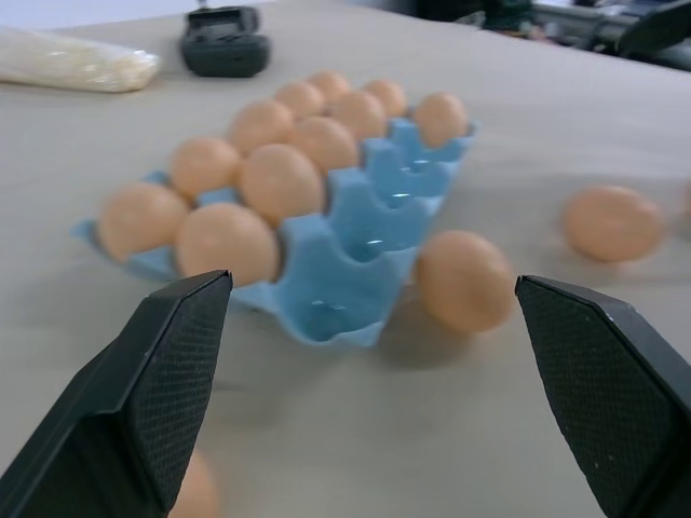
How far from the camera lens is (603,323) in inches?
2.78

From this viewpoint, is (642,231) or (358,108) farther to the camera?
(358,108)

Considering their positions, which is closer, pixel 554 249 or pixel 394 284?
pixel 394 284

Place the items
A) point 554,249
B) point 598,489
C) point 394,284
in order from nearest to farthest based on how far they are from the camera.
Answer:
point 598,489 < point 394,284 < point 554,249

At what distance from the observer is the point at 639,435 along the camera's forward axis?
0.06 m

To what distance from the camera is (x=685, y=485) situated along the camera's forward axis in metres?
0.06

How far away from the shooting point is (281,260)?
0.19 meters

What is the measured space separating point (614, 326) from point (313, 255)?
0.13 m

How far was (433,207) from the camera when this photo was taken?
0.700 ft

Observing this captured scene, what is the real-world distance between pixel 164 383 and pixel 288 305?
0.354ft

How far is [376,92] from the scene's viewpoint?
1.054 ft

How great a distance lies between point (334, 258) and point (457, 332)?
0.06 metres

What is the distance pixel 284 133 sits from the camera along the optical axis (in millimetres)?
249

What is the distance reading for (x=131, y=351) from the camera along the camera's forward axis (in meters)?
0.06

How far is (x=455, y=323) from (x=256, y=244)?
3.55 inches

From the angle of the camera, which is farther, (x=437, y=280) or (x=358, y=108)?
(x=358, y=108)

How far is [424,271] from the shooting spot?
0.19m

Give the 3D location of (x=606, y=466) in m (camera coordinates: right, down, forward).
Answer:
(0.043, 0.034, 0.069)

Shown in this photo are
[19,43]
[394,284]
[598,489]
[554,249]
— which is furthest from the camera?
[19,43]

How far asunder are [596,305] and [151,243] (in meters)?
0.16

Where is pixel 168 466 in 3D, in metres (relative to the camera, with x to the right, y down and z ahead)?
(-0.027, 0.032, 0.067)

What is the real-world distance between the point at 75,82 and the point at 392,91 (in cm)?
31.7

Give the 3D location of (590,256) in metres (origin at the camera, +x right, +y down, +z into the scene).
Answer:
(0.143, -0.003, 0.244)
